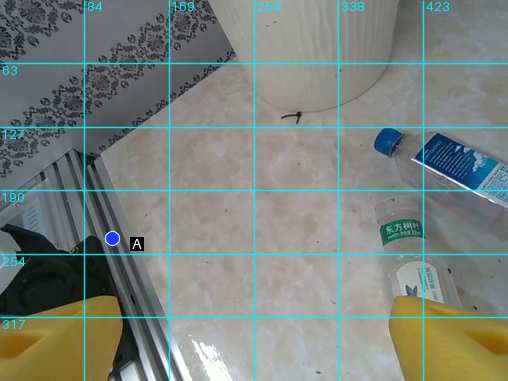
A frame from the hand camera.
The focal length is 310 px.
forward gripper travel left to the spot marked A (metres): 0.335
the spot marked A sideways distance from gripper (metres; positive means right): -0.219
